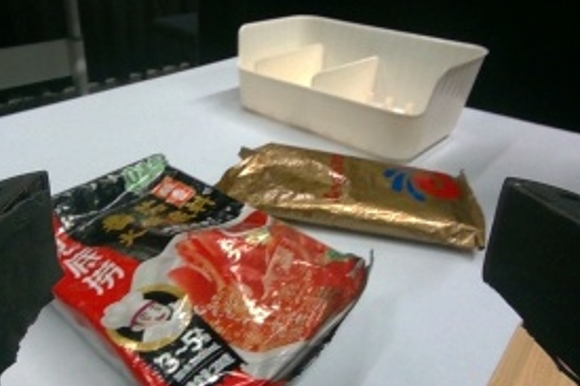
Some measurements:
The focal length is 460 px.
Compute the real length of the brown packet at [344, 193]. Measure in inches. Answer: 7.3 in.
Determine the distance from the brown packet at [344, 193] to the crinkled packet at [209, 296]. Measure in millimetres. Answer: 155 mm.
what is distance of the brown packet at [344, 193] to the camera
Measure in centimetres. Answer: 33.6 cm.
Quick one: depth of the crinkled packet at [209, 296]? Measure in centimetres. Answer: 22.2 cm.
